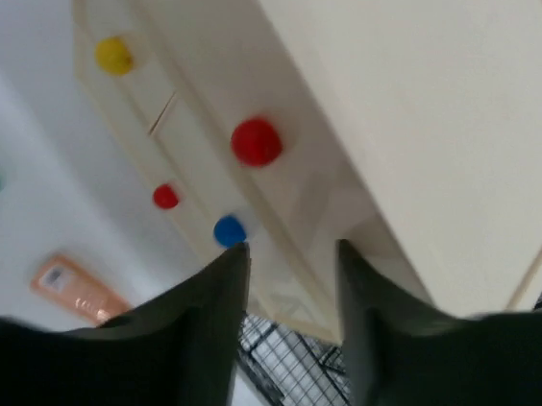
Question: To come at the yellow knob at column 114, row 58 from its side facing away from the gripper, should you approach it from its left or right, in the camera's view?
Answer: Left

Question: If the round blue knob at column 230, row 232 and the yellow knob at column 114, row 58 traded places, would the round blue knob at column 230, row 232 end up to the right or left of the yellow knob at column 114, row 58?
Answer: Left

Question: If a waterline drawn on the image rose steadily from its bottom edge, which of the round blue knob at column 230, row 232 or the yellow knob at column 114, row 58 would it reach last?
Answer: The yellow knob

